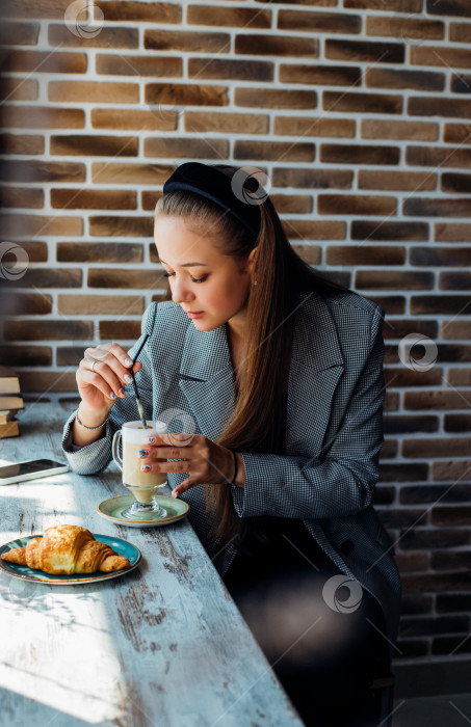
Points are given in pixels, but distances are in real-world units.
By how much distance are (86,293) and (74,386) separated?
30 cm

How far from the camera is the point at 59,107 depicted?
2.15 meters

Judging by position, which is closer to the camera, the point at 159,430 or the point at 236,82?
the point at 159,430

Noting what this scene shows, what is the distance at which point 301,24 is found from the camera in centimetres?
222

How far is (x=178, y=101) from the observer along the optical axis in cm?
219

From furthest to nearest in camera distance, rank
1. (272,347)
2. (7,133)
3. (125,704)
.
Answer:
(7,133), (272,347), (125,704)

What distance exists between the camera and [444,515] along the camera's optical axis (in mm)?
2482

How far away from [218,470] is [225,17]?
147 cm

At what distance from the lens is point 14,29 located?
210 centimetres

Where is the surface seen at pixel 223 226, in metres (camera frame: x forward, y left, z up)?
(1.55, 0.03, 0.29)

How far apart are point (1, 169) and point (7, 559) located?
4.70 feet

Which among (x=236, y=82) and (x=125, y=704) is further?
(x=236, y=82)

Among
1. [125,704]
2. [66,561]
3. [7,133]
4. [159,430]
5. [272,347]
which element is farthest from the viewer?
[7,133]

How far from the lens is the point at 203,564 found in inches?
43.4

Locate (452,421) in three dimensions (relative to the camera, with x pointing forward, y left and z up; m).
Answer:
(2.45, -0.74, -0.20)

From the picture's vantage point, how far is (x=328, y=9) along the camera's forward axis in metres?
2.23

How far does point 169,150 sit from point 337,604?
4.64ft

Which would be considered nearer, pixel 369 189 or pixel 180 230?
pixel 180 230

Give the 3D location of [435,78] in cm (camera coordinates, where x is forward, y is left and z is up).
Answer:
(232, -64, 92)

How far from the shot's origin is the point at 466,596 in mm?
2521

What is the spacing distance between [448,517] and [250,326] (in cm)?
126

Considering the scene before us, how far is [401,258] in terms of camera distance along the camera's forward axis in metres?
2.37

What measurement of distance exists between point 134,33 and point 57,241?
0.66 meters
